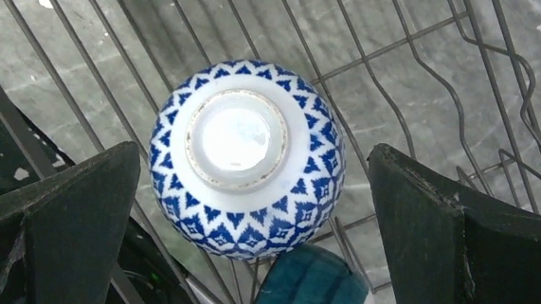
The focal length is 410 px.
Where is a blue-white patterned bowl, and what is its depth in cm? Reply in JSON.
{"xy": [248, 148], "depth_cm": 19.2}
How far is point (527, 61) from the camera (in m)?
0.282
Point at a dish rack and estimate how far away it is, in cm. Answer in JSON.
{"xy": [508, 164], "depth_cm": 30.0}
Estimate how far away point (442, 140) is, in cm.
29.7
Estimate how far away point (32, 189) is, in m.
0.099
